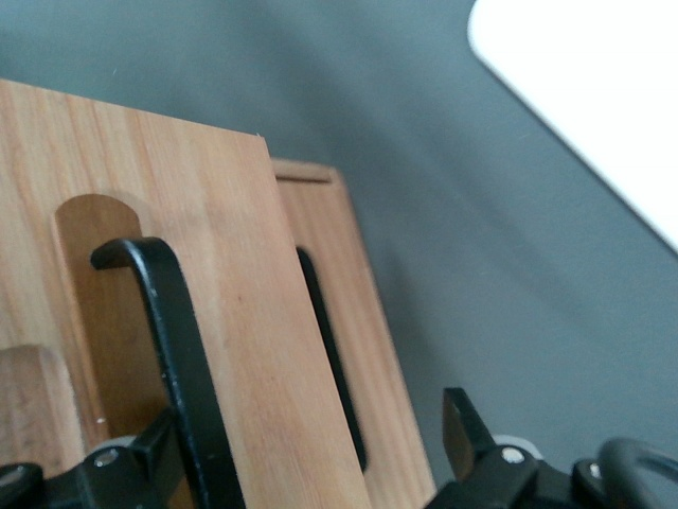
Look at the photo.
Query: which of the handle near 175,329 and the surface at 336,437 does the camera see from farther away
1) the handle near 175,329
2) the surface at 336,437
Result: 2) the surface at 336,437
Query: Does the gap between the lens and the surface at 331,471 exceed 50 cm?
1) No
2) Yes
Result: 1) No
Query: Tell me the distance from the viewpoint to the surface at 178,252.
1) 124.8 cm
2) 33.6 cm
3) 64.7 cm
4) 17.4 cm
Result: 4) 17.4 cm
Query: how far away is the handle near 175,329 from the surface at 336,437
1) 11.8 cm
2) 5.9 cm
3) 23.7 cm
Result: 1) 11.8 cm
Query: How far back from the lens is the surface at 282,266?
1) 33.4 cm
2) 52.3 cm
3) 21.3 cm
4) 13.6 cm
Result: 3) 21.3 cm
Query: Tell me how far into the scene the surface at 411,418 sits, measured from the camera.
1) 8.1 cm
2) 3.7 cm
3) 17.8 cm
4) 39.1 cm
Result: 4) 39.1 cm
